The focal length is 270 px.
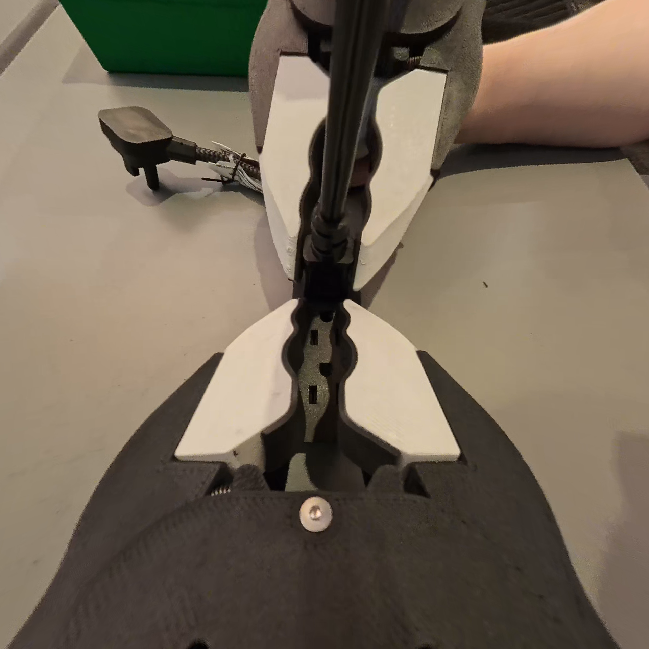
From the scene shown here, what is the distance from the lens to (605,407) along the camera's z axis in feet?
0.510

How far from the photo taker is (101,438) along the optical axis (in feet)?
0.458

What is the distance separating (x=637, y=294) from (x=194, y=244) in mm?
307

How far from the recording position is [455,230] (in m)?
0.204

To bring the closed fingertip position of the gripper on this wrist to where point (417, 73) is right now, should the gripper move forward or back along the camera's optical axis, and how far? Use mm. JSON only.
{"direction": "back", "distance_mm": 33}

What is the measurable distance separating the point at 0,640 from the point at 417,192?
0.246m

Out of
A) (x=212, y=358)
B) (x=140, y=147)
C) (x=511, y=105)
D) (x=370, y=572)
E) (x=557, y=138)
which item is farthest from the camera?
(x=557, y=138)

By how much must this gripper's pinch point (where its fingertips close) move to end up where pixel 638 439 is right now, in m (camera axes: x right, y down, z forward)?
(0.172, 0.072, 0.005)

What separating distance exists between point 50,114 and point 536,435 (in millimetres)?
443

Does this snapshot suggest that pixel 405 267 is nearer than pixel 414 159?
No

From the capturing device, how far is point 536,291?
0.185 m

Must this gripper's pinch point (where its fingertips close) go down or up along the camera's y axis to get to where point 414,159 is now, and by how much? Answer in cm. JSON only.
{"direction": "up", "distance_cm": 5.9}

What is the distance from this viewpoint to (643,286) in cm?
19.0

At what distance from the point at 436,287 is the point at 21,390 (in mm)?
250

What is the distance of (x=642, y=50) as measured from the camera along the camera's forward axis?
0.185 m

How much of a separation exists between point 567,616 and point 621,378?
185 mm

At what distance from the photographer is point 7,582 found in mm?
116

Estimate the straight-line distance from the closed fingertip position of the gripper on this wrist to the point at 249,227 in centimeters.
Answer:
9.8

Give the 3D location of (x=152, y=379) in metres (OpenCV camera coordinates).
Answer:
(-0.096, 0.031, 0.152)

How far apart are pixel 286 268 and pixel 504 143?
0.847 feet

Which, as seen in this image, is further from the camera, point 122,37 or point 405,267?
point 122,37

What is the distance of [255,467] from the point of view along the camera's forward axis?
0.060 metres

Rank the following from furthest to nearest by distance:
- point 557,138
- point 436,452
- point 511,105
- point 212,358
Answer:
1. point 557,138
2. point 511,105
3. point 212,358
4. point 436,452

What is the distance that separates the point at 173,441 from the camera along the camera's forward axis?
6.7 cm

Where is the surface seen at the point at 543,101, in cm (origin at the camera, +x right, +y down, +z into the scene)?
(16.2, -16.5, 20.1)

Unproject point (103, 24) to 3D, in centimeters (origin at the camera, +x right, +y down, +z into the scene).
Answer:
(-19.0, -25.7, 23.3)

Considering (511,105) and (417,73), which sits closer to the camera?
(417,73)
